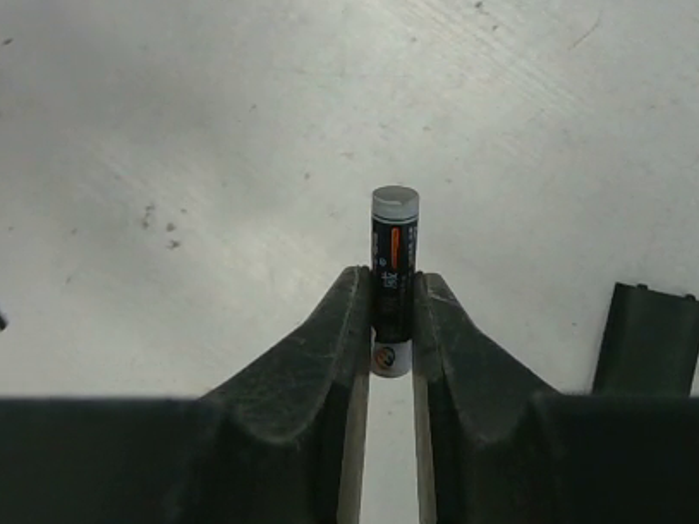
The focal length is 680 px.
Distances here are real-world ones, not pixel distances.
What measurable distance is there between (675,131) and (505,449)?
0.859 feet

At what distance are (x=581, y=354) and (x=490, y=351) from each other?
205mm

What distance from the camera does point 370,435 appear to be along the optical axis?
304mm

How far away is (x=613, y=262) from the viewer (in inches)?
10.84

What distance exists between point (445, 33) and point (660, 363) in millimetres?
162

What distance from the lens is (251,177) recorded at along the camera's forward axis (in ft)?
0.96

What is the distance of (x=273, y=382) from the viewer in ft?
0.29

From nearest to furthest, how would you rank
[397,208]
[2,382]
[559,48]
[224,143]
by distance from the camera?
[397,208], [559,48], [224,143], [2,382]

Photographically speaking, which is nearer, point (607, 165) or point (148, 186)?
point (607, 165)

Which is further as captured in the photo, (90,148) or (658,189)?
(90,148)

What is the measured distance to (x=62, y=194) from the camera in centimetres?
30.6

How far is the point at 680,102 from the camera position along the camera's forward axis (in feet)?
0.85

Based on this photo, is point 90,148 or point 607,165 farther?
point 90,148

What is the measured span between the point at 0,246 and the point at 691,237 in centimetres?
30.0

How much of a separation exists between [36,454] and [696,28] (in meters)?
0.29

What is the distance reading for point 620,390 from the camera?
0.28 m

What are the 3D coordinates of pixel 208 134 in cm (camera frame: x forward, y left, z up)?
(29.1, 6.0, 5.5)

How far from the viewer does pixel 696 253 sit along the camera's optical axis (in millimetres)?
270

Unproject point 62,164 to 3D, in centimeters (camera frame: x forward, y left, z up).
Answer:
(30.3, 12.5, 4.3)

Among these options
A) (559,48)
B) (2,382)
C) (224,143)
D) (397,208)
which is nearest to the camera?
(397,208)

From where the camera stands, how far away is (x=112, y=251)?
0.31m

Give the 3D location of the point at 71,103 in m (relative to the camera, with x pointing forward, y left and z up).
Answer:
(0.298, 0.120, 0.069)

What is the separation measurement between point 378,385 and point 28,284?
16.3cm
